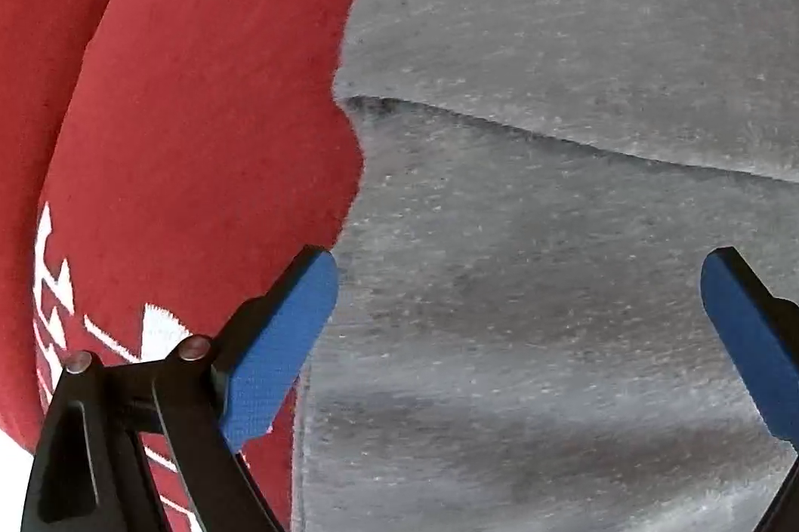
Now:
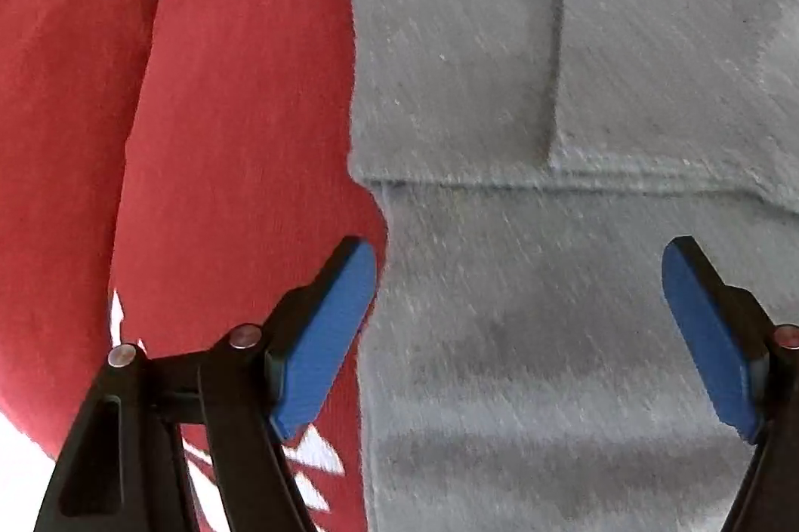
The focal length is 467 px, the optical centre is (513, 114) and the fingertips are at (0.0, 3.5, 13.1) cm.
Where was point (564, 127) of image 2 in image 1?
[563, 76]
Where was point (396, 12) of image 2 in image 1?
out of view
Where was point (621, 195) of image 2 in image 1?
[612, 158]
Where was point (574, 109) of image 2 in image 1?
[575, 61]
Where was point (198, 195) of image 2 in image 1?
[159, 97]
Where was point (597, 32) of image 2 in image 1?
out of view
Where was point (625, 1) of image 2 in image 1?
out of view
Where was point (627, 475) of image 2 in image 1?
[583, 460]
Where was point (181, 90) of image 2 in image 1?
out of view
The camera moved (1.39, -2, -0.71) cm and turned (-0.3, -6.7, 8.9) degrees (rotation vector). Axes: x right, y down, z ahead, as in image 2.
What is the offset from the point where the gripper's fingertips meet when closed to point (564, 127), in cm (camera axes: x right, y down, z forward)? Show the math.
Match in image 1: (563, 76)
Lens distortion: small
Without the rotation = (563, 76) rotated by (0.3, 6.7, -8.9) degrees = (612, 61)
Disparity in y = 61 − 127 = -66 px
Pixels from centre = 61 − 114 = -53 px
Depth = (focal length × move down − pixels from centre × move ahead) ÷ disparity = (467 × (-2) − (-53) × (-0.71)) ÷ (-66) = (-934 − 37.63) ÷ (-66) = -971.63 ÷ (-66) = 14.7 cm
Right of the camera = (x − centre x) × depth ÷ focal length = (564 − 513) × 14.7 ÷ 467 = 1.6 cm
Down from the camera = (y − centre y) × depth ÷ focal length = (127 − 114) × 14.7 ÷ 467 = 0.4 cm
From the fingertips = (right, down, depth) − fingertips = (1.6, 0.4, 14.7) − (0.0, 3.5, 13.1) = (1.6, -3.1, 1.6) cm
Would the fingertips close on that exact spot? no
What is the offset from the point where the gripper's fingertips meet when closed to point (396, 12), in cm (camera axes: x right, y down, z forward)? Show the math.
Match in image 1: out of view, so can't triangulate
Depth ≈ 15.6 cm
Right of the camera ≈ -4.0 cm
Down from the camera ≈ -3.6 cm
From the fingertips = (right, down, depth) − fingertips = (-4.0, -3.6, 15.6) − (0.0, 3.5, 13.1) = (-4.0, -7.1, 2.5) cm
Would the fingertips close on that exact spot? no
